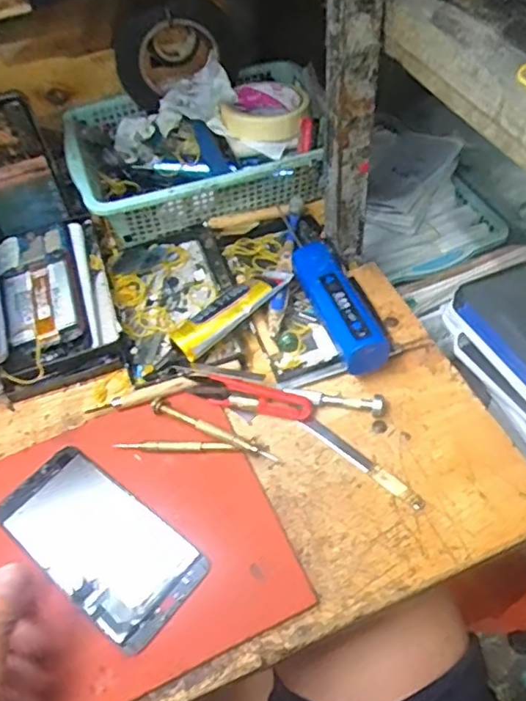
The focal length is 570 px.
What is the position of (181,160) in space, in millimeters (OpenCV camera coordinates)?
(-84, -197, 599)

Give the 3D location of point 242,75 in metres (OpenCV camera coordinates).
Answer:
(-0.022, -0.300, 0.631)

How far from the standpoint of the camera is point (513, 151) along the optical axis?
0.321 m

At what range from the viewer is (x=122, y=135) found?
60.9cm

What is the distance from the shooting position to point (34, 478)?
431mm

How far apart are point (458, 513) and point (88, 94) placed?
0.527m

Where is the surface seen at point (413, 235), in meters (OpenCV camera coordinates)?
(0.182, -0.140, 0.692)

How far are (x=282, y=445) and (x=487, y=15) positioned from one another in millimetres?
317

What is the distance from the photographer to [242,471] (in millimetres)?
426

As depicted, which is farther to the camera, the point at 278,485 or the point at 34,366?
the point at 34,366

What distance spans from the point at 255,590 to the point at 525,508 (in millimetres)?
195

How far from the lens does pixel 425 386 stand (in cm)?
46.3

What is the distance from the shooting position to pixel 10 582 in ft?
1.026

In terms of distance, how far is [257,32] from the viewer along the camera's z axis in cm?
65.0

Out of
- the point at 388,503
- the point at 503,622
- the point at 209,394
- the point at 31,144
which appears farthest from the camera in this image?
the point at 503,622

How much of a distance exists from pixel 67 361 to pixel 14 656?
0.222 metres

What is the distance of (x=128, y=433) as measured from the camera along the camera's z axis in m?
0.447

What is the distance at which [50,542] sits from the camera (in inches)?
17.16

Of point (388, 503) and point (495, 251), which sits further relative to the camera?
point (495, 251)

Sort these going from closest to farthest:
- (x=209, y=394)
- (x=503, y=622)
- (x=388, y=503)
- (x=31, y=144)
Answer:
(x=388, y=503), (x=209, y=394), (x=31, y=144), (x=503, y=622)

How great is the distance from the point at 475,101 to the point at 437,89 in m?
0.039

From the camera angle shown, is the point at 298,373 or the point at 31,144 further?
the point at 31,144

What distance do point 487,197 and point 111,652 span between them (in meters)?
0.665
